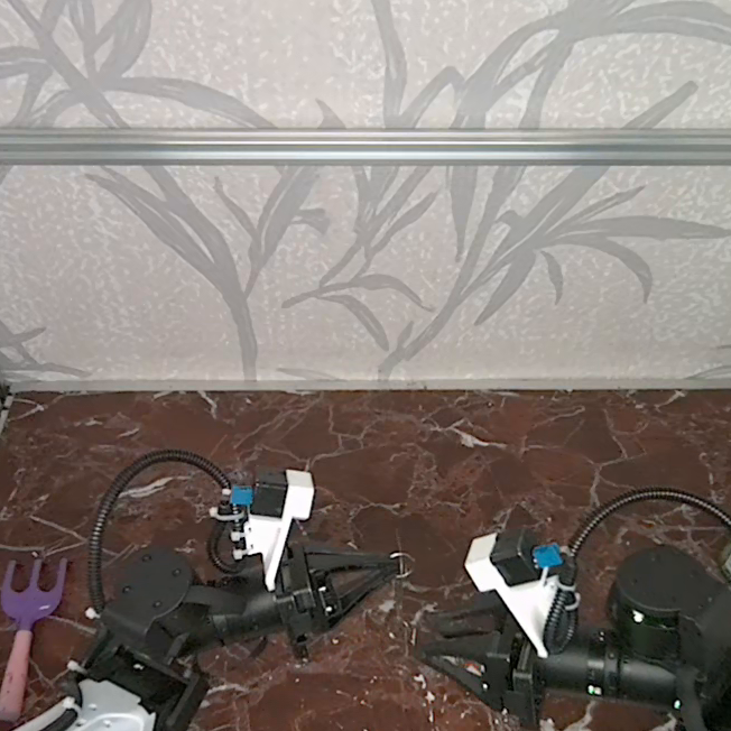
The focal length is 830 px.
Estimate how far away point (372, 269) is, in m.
1.129
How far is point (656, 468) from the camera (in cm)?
115.4
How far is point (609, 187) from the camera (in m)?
1.038
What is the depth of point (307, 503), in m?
0.639
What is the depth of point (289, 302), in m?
1.167
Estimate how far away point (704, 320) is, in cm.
120.7
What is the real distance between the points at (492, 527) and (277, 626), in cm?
48.0
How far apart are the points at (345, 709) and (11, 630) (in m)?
0.406
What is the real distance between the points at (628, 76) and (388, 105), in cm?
27.2
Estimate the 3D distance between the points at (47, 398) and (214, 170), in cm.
44.7
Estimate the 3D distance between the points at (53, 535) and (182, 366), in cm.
33.0
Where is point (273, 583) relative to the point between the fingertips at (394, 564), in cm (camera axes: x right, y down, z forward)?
-9.8, 1.0, -4.0
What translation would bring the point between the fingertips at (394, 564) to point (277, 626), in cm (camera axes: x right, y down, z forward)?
-9.6, 4.7, -2.3
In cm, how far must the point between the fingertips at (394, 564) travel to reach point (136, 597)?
21.5
